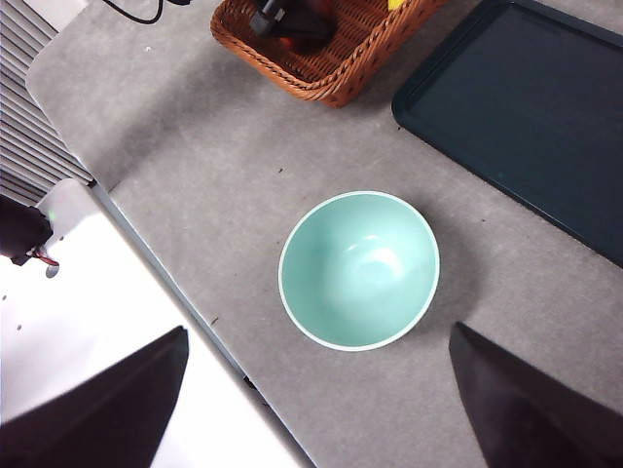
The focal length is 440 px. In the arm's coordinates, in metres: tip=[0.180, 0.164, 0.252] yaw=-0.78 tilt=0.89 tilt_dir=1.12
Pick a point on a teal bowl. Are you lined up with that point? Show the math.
Teal bowl: pixel (359, 270)
Spot straight below the gripper: (434, 406)
Offset right in the image ≈ -0.050 m
Offset up in the image ≈ 0.107 m
Image right, in the arm's axes = (cos(yaw), sin(yaw)) = (cos(-0.78), sin(-0.78)) = (0.711, -0.703)
Image up, in the arm's axes = (-sin(yaw), cos(yaw)) = (0.703, 0.711)
Move = offset right × image right + offset up × image up = -0.050 × (0.711, -0.703) + 0.107 × (0.703, 0.711) = (0.040, 0.111) m
Goal = tip + move = (0.180, 0.164) + (0.040, 0.111) = (0.220, 0.275) m
Length of the move = √(0.040² + 0.111²) = 0.118 m
Lined up (within 0.02 m)? 0.118 ≥ 0.02, so no
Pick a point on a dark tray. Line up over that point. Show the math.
Dark tray: pixel (525, 107)
Spot straight below the gripper: (434, 406)
Offset right in the image ≈ 0.100 m
Offset up in the image ≈ 0.231 m
Image right, in the arm's axes = (cos(yaw), sin(yaw)) = (cos(-0.78), sin(-0.78)) = (0.711, -0.703)
Image up, in the arm's axes = (-sin(yaw), cos(yaw)) = (0.703, 0.711)
Move = offset right × image right + offset up × image up = 0.100 × (0.711, -0.703) + 0.231 × (0.703, 0.711) = (0.233, 0.094) m
Goal = tip + move = (0.180, 0.164) + (0.233, 0.094) = (0.413, 0.258) m
Length of the move = √(0.233² + 0.094²) = 0.251 m
Already lined up (within 0.02 m)? 0.251 ≥ 0.02, so no
